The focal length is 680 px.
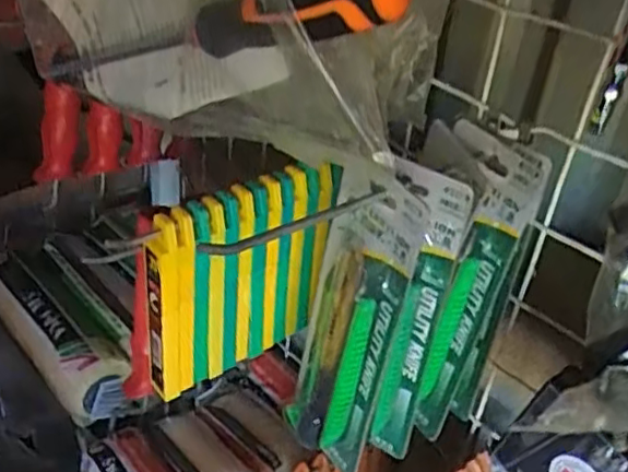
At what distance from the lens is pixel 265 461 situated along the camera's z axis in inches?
21.53

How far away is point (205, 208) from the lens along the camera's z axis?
1.313 ft

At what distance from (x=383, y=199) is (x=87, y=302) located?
0.37 meters

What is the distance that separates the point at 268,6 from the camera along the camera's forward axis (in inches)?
11.97

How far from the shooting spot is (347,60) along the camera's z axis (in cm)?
32.3

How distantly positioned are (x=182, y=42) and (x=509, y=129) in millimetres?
181

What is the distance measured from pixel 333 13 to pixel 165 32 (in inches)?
4.52

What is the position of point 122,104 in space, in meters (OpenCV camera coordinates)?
(-0.117, -0.081, 0.413)

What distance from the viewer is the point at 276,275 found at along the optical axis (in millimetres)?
463

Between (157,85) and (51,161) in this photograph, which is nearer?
(157,85)

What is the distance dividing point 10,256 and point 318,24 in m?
0.48

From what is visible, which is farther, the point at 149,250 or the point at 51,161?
the point at 51,161

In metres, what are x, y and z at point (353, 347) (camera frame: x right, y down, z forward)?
(0.021, 0.059, 0.360)

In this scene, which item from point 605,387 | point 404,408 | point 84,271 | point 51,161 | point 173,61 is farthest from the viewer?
point 84,271

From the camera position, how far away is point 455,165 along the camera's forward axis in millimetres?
364

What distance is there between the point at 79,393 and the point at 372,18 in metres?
0.38

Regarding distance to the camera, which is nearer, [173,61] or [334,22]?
[334,22]

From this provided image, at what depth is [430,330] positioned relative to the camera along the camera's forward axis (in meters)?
0.38

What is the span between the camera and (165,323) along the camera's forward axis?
16.33 inches

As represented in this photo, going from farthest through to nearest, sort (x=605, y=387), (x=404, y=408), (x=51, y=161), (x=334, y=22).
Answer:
(x=51, y=161)
(x=404, y=408)
(x=334, y=22)
(x=605, y=387)

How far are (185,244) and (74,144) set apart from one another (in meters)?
0.20

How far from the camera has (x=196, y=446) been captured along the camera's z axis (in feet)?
1.82

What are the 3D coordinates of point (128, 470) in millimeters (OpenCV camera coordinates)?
(-147, 186, 518)
